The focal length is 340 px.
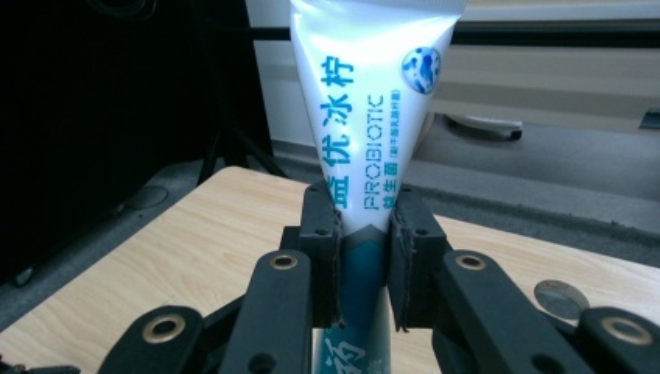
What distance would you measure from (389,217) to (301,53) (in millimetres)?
47

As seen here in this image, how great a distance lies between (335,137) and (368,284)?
0.132ft

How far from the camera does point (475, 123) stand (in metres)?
1.735

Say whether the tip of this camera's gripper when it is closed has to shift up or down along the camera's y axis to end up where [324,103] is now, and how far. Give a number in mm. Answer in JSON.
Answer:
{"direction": "up", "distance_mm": 29}

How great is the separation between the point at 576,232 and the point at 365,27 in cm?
142.6

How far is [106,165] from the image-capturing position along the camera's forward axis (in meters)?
1.290

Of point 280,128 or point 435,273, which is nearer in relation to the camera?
point 435,273

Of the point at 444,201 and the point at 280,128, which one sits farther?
the point at 280,128

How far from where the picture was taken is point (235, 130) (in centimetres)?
152.9

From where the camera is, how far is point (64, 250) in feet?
4.549

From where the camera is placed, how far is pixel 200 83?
1.429 metres

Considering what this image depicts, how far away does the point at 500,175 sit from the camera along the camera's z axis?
1492 mm

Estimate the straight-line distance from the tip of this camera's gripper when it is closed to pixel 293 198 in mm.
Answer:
428

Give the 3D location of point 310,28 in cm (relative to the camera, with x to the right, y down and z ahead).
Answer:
(-0.4, -3.7, 7.8)

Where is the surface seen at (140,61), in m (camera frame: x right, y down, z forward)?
(-0.705, -0.475, 1.260)

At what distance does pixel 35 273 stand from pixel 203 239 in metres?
1.278

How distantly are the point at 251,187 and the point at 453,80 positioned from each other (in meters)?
1.004

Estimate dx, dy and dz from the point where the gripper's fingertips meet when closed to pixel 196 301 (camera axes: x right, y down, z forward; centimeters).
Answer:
(-16.2, 12.4, 27.9)

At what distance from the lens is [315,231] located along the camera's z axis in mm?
78

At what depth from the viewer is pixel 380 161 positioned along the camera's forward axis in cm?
8.5

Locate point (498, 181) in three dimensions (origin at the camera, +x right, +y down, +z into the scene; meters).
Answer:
(0.739, -0.028, 1.460)

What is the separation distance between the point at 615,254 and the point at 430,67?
1.398 m

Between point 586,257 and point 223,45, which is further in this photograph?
point 223,45

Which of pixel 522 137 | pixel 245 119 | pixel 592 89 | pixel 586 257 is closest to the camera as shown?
pixel 586 257

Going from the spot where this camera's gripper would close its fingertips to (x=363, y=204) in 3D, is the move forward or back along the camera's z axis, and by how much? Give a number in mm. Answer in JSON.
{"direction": "back", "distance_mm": 24}

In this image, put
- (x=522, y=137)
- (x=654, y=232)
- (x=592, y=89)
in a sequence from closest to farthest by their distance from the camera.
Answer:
(x=592, y=89) → (x=654, y=232) → (x=522, y=137)

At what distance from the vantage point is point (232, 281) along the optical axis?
1.348ft
